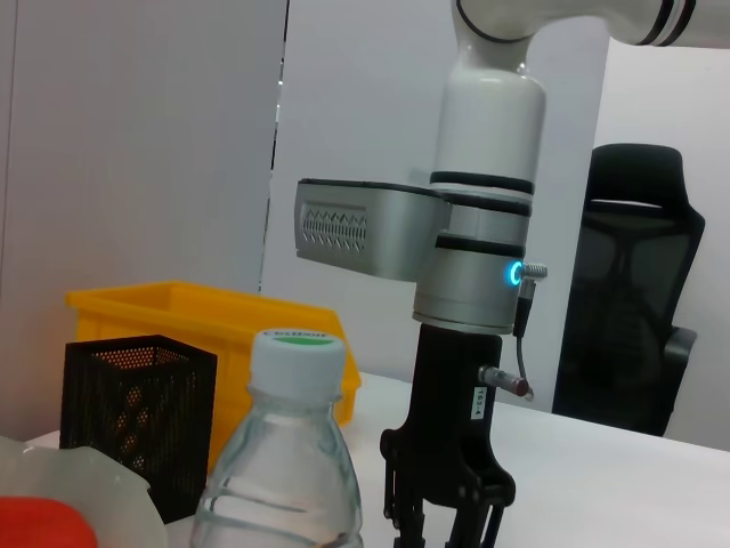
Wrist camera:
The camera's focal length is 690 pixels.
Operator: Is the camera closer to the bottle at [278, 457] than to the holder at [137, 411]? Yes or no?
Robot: Yes
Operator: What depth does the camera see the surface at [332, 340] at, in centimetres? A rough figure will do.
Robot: About 24 centimetres
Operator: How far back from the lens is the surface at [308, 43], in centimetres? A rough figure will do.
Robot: About 89 centimetres
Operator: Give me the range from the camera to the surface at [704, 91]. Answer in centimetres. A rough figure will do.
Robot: About 222 centimetres
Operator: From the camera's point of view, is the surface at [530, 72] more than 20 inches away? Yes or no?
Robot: Yes
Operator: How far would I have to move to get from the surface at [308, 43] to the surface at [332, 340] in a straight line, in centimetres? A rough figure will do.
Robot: About 72 centimetres
